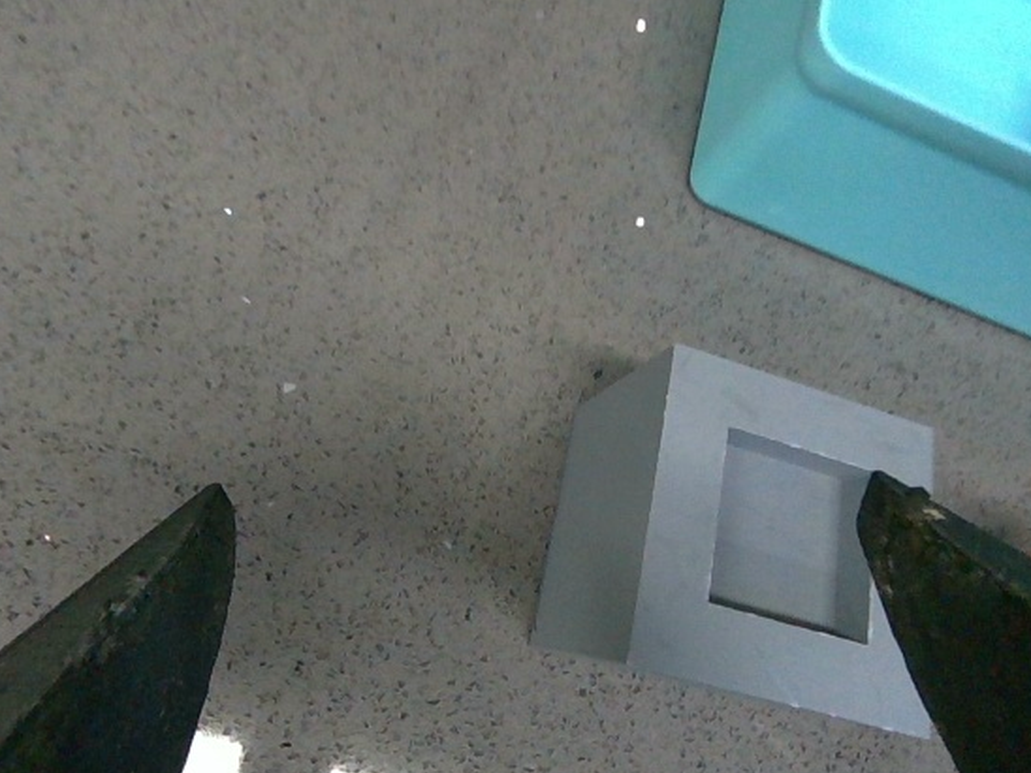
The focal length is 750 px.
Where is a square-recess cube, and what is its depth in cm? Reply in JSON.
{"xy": [708, 563], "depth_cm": 19.6}
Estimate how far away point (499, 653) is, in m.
0.254
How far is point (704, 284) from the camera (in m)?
0.320
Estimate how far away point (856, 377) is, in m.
0.325
